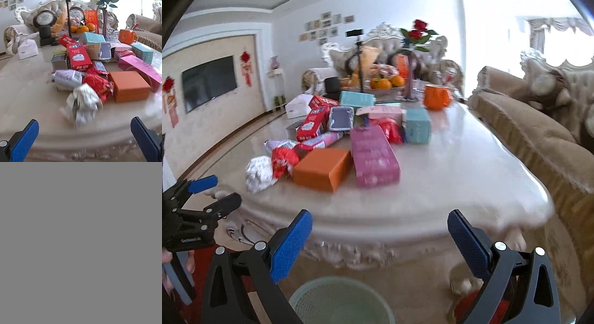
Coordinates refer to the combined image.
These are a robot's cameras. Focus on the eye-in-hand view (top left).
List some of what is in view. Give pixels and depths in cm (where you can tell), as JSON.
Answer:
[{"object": "pink box", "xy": [142, 71], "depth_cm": 21.1}, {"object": "rose vase", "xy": [104, 24]}, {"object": "crumpled white wrapper", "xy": [82, 106], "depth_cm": 13.3}, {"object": "orange box", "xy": [129, 85], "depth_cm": 17.3}, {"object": "red box", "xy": [79, 58], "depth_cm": 25.1}, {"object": "crumpled red wrapper", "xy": [97, 84], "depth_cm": 17.4}]

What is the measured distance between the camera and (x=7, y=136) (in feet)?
0.42

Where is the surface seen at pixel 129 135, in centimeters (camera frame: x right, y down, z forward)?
(6.9, 7.7, 13.7)

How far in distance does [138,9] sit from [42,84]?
3.49 meters

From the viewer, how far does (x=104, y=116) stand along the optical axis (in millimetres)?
154

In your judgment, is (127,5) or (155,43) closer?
(155,43)

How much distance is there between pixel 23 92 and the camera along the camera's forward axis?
212mm

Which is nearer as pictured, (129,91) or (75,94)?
(75,94)

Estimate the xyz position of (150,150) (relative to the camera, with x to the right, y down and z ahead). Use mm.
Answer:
(52, 51, 61)

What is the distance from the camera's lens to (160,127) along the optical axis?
0.470ft

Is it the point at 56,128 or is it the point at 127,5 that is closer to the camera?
the point at 56,128

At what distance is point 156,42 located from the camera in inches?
34.42

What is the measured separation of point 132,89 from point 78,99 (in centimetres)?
9.3

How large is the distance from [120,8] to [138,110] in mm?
3162

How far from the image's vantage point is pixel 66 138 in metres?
0.14

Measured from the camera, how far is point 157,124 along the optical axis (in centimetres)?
14.5

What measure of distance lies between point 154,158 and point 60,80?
0.17 metres

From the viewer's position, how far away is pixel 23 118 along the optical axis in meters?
0.15
